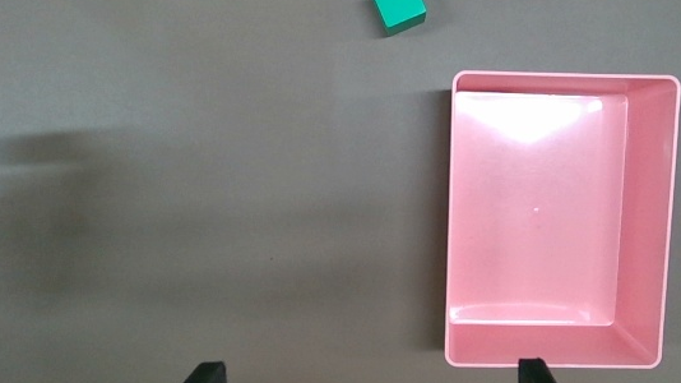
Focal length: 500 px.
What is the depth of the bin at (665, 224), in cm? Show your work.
Real size ~ 25.4 cm
Edges: (447, 218), (669, 223)
Size in pixels = sqrt((669 - 447)**2 + (223 - 218)**2) = 222 px
Distance = focal length * real size / size in pixels = 500 * 25.4 / 222 = 57.2 cm
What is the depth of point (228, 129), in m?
0.62
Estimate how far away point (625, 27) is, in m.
0.61
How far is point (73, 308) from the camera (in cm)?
64.4
